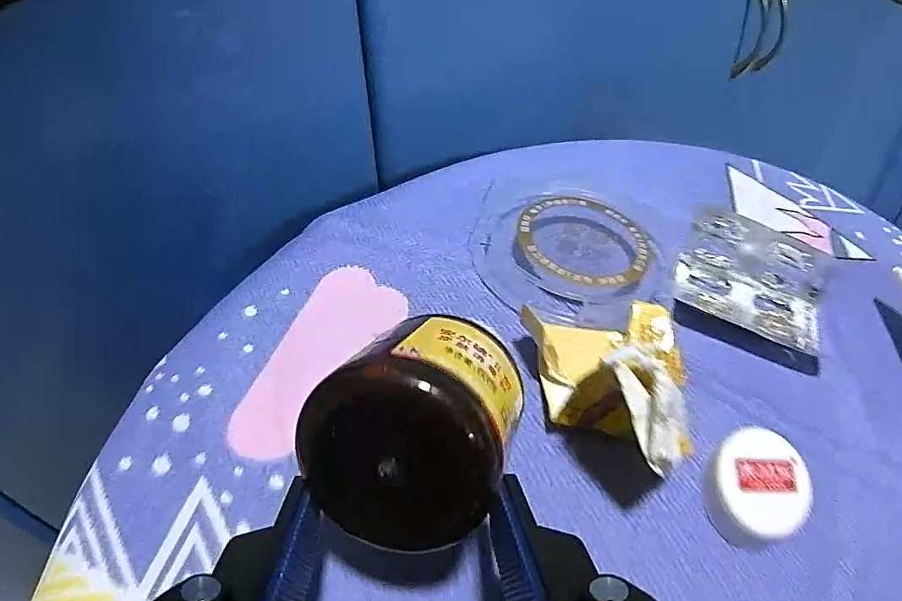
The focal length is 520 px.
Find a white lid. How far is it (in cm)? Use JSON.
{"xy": [755, 484], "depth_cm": 13.1}
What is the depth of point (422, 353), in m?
0.10
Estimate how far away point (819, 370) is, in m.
0.17
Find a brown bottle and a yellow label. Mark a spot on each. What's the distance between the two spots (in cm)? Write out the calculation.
Brown bottle: at (403, 439), depth ≈ 10.2 cm
Yellow label: at (455, 347), depth ≈ 11.2 cm
Gap in the image plane ≈ 2.1 cm
Depth gap = 11.2 - 10.2 = 1.0 cm
Distance = √(gap in the image plane² + depth gap²) = √(2.1² + 1.0²) = 2.3 cm
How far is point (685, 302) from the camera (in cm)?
18.6
